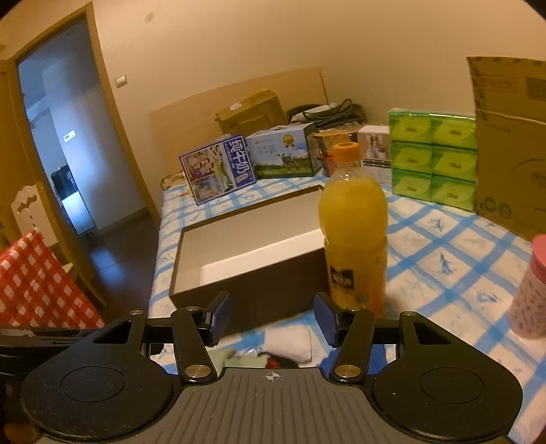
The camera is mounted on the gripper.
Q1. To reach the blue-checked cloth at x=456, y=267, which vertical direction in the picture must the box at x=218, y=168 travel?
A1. down

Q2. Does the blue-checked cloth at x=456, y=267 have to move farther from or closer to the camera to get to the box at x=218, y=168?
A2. farther

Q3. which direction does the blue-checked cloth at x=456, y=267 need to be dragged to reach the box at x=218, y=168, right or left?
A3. left

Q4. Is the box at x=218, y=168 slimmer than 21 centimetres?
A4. no

